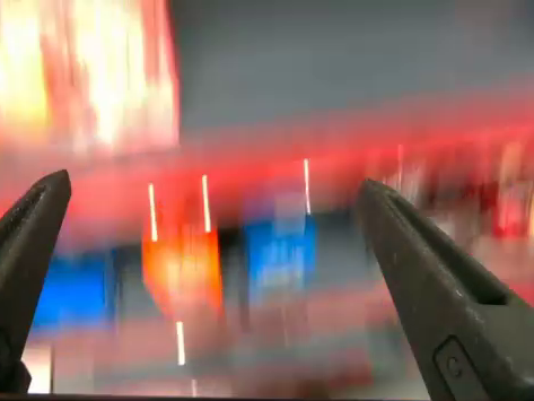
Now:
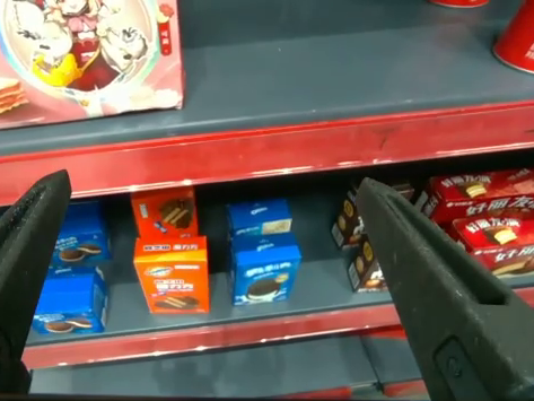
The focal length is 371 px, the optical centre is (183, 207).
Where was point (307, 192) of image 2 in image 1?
hidden
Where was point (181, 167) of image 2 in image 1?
[181, 192]
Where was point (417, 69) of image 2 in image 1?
[454, 55]
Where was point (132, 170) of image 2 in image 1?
[127, 198]
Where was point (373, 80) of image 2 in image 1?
[401, 74]
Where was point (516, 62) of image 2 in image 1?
out of view
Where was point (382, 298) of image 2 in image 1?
hidden
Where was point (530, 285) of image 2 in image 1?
out of view
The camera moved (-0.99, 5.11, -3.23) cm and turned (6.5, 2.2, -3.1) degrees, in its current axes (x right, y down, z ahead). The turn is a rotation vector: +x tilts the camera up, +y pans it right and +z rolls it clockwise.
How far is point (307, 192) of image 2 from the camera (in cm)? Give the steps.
In image 1: hidden, so can't triangulate
Depth by eye ≈ 74.6 cm
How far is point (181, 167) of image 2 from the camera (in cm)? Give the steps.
In image 1: (181, 192)
Lens distortion: small
Corrected for the turn = (181, 192) rotated by (-6.5, -2.2, 3.1) degrees = (166, 234)
Disparity in y = 234 − 167 = 67 px
Pixels from centre = 234 − 207 = 27 px
Depth = (focal length × move down − pixels from centre × move ahead) / disparity = (371 × 5.11 − 27 × (-3.23)) / 67 = (1895.81 − (-87.21)) / 67 = 1983.02 / 67 = 29.6 cm
